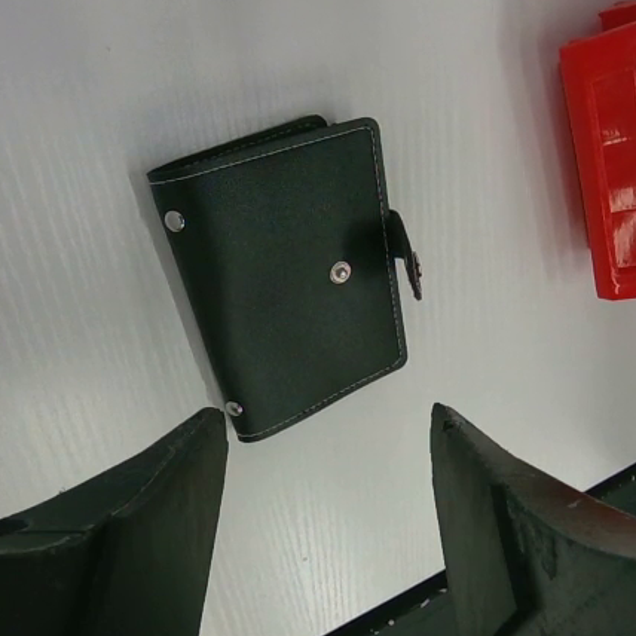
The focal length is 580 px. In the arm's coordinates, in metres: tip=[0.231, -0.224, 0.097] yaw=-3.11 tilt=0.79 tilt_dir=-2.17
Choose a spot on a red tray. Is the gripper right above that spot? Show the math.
Red tray: pixel (604, 78)
Spot straight below the gripper: (229, 358)
Gap right in the picture ≈ 0.151 m
Gap up in the picture ≈ 0.101 m
Picture right, in the arm's axes = (cos(yaw), sin(yaw)) = (cos(-3.11), sin(-3.11)) = (-1.000, -0.032)
Picture up, in the arm's axes = (-sin(yaw), cos(yaw)) = (0.032, -1.000)
Move = gap right · picture right + gap up · picture up = 0.151 · (-1.000, -0.032) + 0.101 · (0.032, -1.000) = (-0.148, -0.106) m
New position = tip + move = (0.231, -0.224) + (-0.148, -0.106) = (0.083, -0.330) m
Distance to move = √((-0.148)² + (-0.106)²) = 0.182 m
Lined up (within 0.02 m)? 0.182 ≥ 0.02, so no
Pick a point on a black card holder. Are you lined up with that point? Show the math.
Black card holder: pixel (287, 238)
Spot straight below the gripper: (229, 358)
Gap right in the picture ≈ 0.021 m
Gap up in the picture ≈ 0.042 m
Picture right, in the arm's axes = (cos(yaw), sin(yaw)) = (cos(-3.11), sin(-3.11)) = (-1.000, -0.032)
Picture up, in the arm's axes = (-sin(yaw), cos(yaw)) = (0.032, -1.000)
Move = gap right · picture right + gap up · picture up = 0.021 · (-1.000, -0.032) + 0.042 · (0.032, -1.000) = (-0.020, -0.043) m
New position = tip + move = (0.231, -0.224) + (-0.020, -0.043) = (0.211, -0.267) m
Distance to move = √((-0.020)² + (-0.043)²) = 0.047 m
Lined up (within 0.02 m)? 0.047 ≥ 0.02, so no
